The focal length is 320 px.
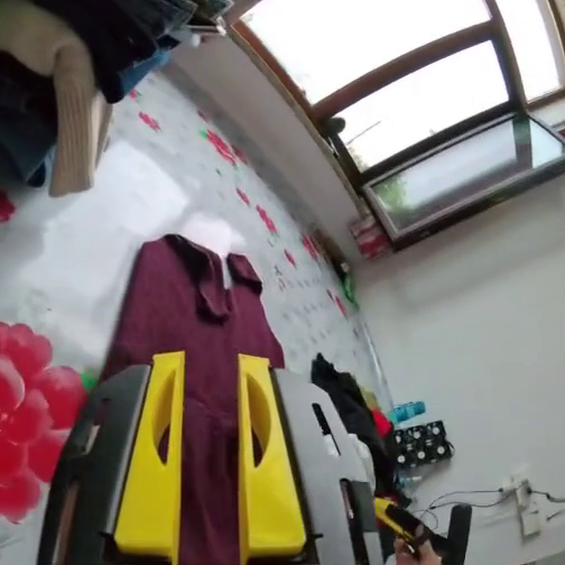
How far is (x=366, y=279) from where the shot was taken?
8.434 ft

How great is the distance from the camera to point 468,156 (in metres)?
2.25

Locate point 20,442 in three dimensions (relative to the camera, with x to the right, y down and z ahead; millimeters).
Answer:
(-282, 162, 232)

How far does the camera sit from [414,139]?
7.839ft

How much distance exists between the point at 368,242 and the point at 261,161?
99.3 centimetres

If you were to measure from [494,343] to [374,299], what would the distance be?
0.94 metres

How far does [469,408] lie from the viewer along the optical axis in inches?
66.58

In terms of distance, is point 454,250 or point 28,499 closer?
point 28,499

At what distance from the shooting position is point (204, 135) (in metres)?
1.37

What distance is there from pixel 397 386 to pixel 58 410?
208.9 centimetres

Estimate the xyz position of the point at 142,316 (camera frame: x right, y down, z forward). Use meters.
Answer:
(-0.236, 0.052, 0.500)

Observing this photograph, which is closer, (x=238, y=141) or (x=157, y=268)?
(x=157, y=268)

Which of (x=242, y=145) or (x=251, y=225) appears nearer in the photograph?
(x=251, y=225)

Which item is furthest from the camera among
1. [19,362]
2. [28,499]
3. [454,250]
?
[454,250]

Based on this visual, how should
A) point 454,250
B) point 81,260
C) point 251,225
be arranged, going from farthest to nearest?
point 454,250 → point 251,225 → point 81,260

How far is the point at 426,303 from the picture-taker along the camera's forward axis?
2201 millimetres

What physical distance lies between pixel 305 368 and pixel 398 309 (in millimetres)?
1458

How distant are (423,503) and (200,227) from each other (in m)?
1.87

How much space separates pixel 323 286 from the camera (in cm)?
187.1

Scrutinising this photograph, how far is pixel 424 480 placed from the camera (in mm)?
1557

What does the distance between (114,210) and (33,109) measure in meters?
0.30

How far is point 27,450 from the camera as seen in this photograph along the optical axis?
23.3 cm

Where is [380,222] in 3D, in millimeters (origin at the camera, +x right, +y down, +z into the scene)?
(716, -450, 2303)
